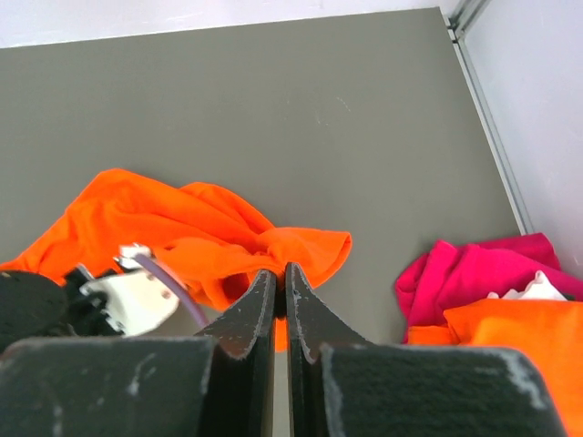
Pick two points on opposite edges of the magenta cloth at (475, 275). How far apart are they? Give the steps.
Actual span ≈ 21.7 cm
Edge pixels: (396, 289), (559, 262)
Span in pixels = √((559 - 396)² + (289 - 262)²) = 165 px
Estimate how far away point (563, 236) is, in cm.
50.7
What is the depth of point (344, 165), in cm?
51.1
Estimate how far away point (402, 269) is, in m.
0.477
